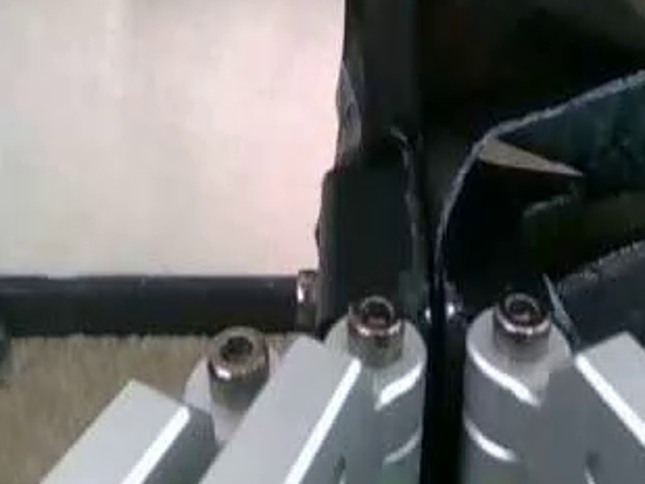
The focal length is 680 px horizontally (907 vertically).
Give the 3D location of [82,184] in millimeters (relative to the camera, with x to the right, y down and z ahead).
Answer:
(-173, -32, 495)

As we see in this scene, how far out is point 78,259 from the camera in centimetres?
53.8

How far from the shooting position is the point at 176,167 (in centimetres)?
50.7

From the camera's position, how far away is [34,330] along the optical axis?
559 mm

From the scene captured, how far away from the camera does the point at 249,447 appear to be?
74mm

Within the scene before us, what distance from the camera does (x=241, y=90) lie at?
0.48 m

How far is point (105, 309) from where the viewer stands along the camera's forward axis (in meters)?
0.57

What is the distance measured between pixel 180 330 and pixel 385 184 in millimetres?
504

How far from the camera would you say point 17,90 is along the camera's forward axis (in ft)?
1.44

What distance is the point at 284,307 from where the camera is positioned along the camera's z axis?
2.026 ft

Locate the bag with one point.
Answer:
[516,59]

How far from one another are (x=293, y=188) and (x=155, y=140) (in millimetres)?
116

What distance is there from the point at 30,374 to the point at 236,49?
0.854 ft

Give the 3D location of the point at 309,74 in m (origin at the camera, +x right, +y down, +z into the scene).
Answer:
(-0.009, -0.091, 0.485)

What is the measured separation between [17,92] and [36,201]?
2.96 inches
